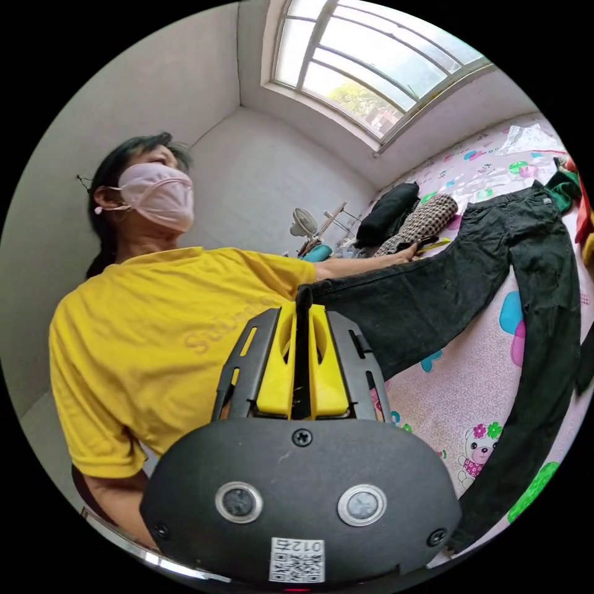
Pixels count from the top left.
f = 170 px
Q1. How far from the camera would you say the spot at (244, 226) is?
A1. It's 217.2 cm away.

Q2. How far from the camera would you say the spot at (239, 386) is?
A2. It's 6.3 cm away.

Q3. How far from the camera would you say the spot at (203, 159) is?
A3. It's 173.3 cm away.

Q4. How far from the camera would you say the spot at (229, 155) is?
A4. It's 178.8 cm away.

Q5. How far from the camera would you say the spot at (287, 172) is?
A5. It's 201.8 cm away.

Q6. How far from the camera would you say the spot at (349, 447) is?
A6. It's 4.0 cm away.

